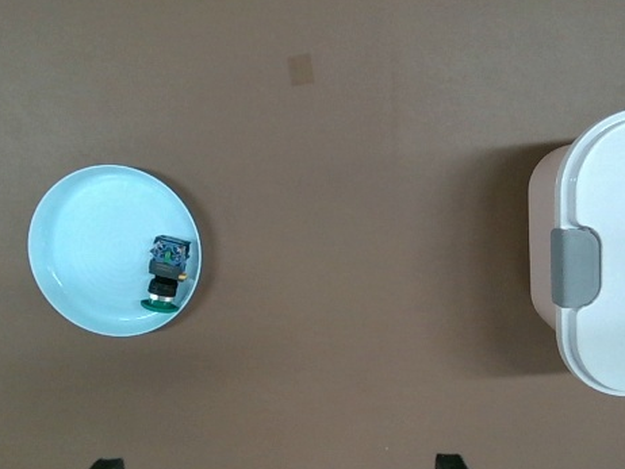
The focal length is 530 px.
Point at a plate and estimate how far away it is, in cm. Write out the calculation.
Pixel: (98, 222)
Edges: (29, 250), (199, 250)
Span in the image = 199 - 29 = 170 px
True span ≈ 18.4 cm
Depth = focal length × true span / span in the image = 530 × 18.4 / 170 = 57.4 cm
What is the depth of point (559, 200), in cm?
41.3
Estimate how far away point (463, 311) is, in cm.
58.3
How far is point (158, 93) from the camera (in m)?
0.545
